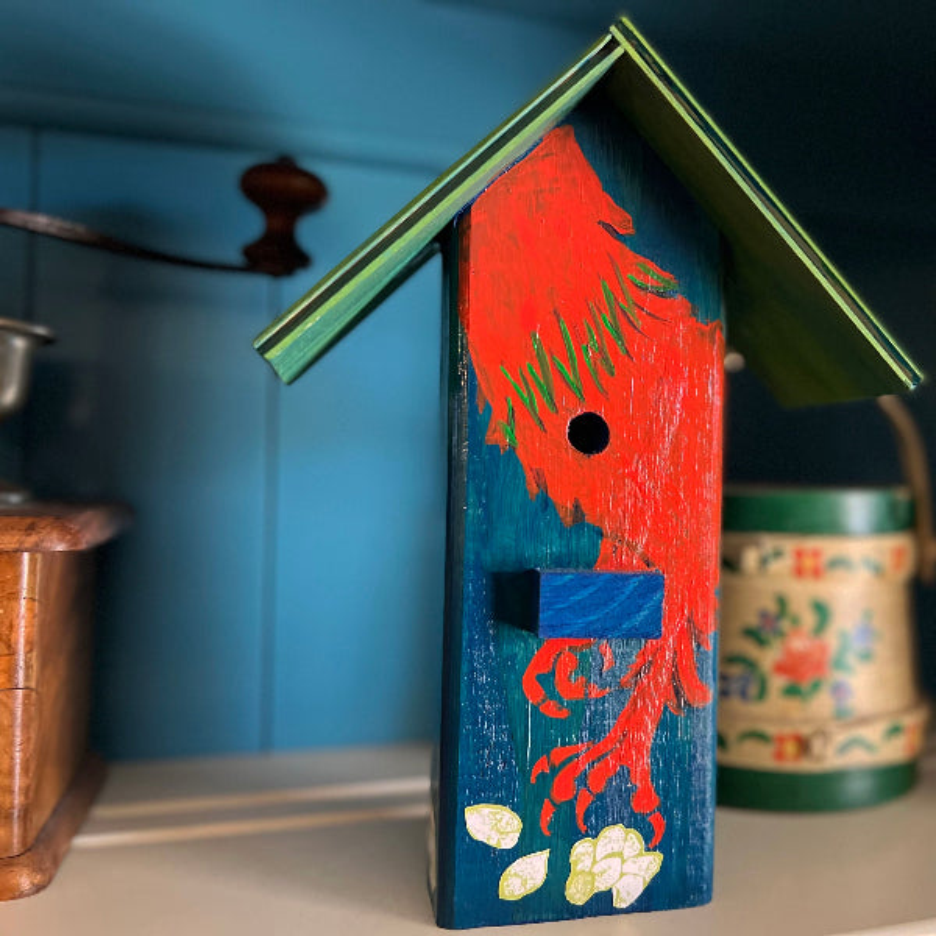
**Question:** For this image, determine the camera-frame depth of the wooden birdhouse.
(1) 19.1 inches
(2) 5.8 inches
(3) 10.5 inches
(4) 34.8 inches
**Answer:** 1

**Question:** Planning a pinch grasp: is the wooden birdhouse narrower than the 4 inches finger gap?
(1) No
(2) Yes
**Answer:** 1

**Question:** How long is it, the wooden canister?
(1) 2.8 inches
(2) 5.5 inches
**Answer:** 2

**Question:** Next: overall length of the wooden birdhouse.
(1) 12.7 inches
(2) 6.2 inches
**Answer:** 1

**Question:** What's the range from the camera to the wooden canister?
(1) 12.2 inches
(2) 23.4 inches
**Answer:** 2

